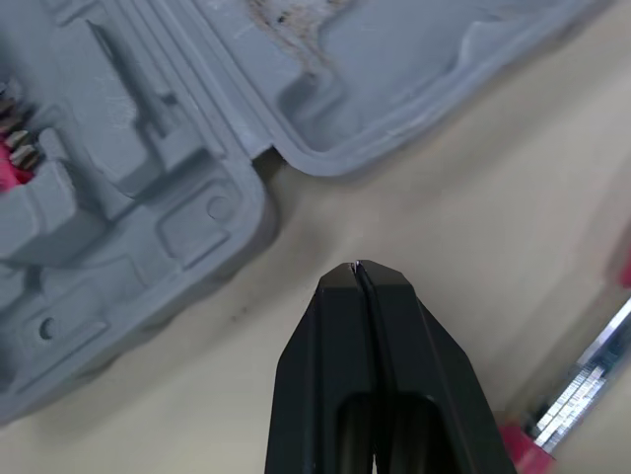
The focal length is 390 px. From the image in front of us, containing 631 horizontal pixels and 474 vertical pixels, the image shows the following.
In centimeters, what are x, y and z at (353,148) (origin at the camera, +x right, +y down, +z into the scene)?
(0.9, -2.4, 10.3)

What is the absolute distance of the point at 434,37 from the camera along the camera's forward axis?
118 millimetres

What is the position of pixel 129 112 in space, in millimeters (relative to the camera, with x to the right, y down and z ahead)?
(-61, -40, 124)

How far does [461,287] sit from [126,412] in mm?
109

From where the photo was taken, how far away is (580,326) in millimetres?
98

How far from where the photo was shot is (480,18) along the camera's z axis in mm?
116

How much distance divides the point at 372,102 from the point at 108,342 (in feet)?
0.340

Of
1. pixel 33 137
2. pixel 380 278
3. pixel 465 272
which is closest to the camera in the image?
pixel 380 278

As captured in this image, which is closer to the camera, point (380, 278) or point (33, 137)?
point (380, 278)

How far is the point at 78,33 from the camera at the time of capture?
0.134 metres

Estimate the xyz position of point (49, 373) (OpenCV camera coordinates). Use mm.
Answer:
(-79, 40, 113)

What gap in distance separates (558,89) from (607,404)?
0.084 meters

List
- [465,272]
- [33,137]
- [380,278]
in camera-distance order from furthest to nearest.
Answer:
[33,137] > [465,272] > [380,278]

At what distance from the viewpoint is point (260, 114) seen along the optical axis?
11.1 cm

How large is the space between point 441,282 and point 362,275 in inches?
1.22

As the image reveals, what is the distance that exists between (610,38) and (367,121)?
7.2cm

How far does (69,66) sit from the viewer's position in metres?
0.133

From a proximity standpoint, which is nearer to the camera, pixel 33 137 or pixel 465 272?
pixel 465 272

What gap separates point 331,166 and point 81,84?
0.311ft

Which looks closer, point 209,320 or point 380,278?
point 380,278

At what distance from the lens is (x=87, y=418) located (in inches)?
4.86

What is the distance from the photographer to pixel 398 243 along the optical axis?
0.113 m

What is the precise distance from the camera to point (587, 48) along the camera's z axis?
11.0cm
